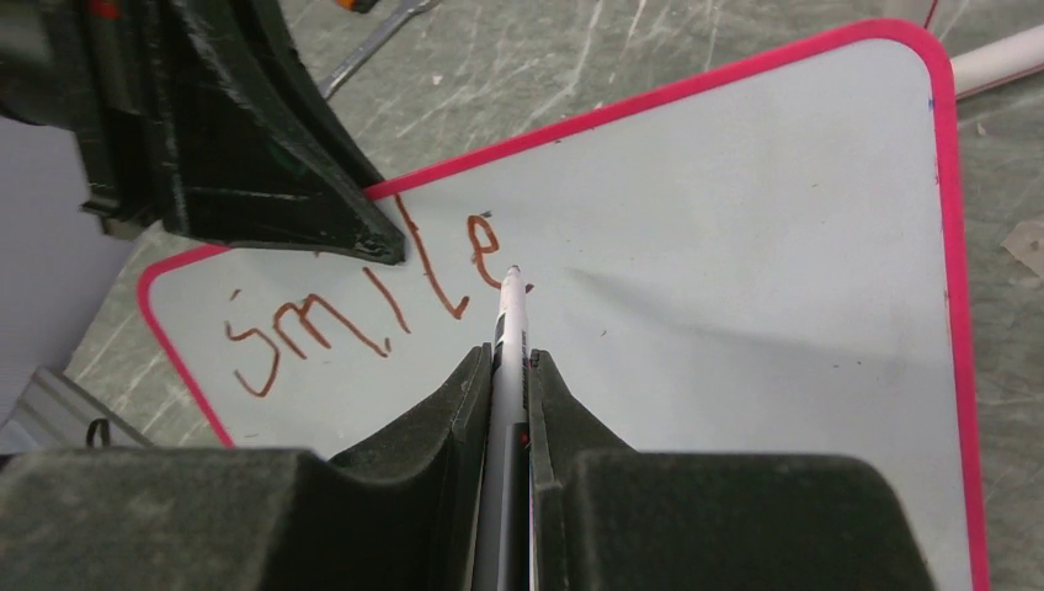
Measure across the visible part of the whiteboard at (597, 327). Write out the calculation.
Actual size ≈ 34.6 cm
Endpoints: (172, 357), (968, 302)
Apparent size = √((968 − 172)² + (357 − 302)²) = 798 px
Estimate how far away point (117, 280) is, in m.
0.62
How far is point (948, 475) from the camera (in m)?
0.21
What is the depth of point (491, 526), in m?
0.09
